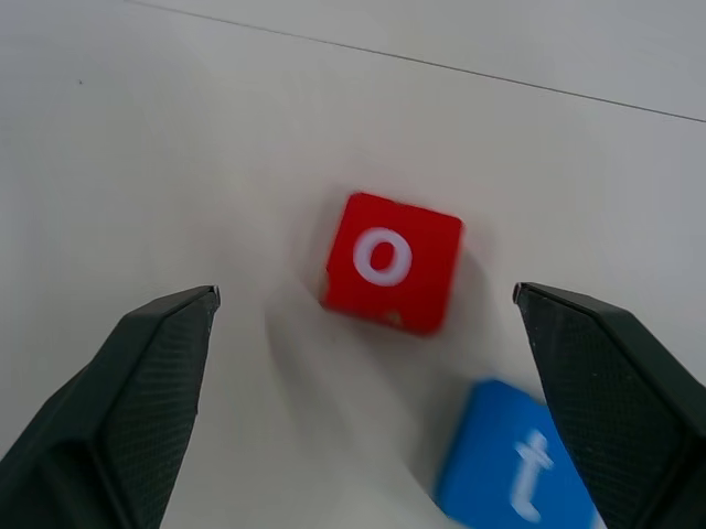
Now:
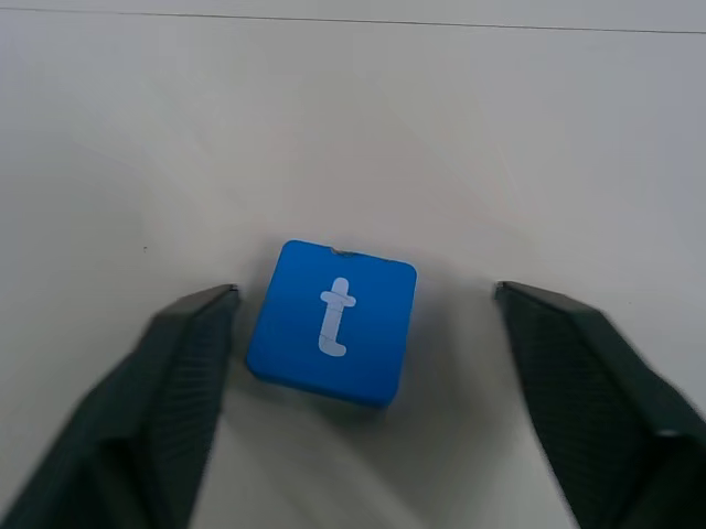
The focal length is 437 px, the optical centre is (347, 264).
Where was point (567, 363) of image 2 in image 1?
on the gripper
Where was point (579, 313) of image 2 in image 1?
on the gripper
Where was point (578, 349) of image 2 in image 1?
on the gripper
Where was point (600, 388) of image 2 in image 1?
on the gripper
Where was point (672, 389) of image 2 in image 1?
on the gripper
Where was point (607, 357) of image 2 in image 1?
on the gripper
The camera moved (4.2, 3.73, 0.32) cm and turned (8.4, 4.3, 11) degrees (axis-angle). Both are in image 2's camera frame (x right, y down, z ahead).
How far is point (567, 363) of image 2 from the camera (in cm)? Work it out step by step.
Match in image 1: it moves with the camera, so can't triangulate
Depth by eye ≈ 7.1 cm
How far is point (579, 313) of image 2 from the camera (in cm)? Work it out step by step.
Match in image 1: it moves with the camera, so can't triangulate
Depth by eye ≈ 7.3 cm
